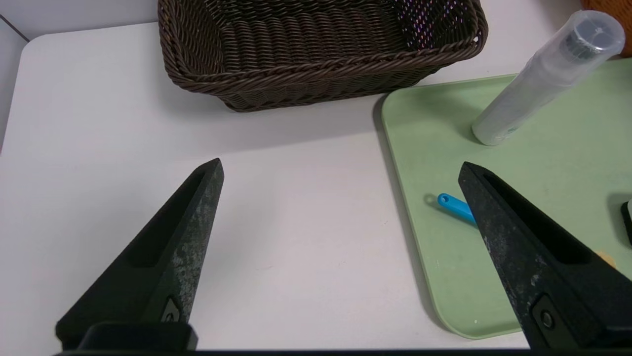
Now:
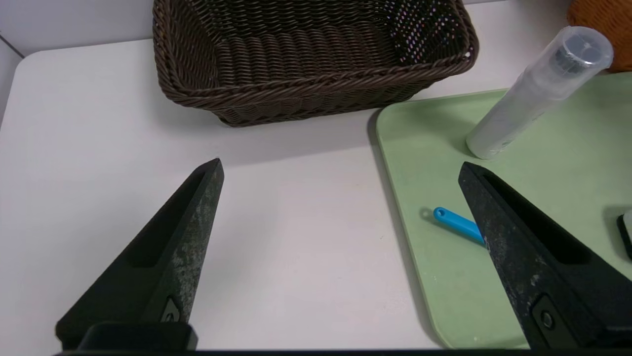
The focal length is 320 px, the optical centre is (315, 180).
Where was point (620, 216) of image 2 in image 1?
[624, 203]
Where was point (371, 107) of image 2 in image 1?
[377, 92]
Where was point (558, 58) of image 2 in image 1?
[569, 44]
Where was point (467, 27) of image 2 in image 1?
[476, 11]
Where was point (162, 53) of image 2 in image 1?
[167, 38]
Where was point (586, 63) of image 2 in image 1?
[597, 49]
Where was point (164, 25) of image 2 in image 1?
[169, 9]
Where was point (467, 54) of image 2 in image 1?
[475, 39]
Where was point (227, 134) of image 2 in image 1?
[233, 119]
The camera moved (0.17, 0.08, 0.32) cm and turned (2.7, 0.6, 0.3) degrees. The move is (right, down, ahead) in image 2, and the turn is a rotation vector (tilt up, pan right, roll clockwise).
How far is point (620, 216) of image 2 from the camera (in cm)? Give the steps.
Match in image 1: (624, 203)
Lens distortion: small
Corrected for the turn = (624, 203) rotated by (-2.7, -0.6, -0.3) degrees = (619, 216)
Parallax in x = 619 − 620 = -1 px, too small to triangulate
Depth by eye ≈ 33.3 cm
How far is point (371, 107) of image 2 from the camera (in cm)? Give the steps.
Match in image 1: (377, 92)
Lens distortion: small
Corrected for the turn = (377, 92) rotated by (-2.7, -0.6, -0.3) degrees = (372, 108)
Parallax in x = 372 − 371 = 1 px, too small to triangulate
Depth by eye ≈ 38.1 cm
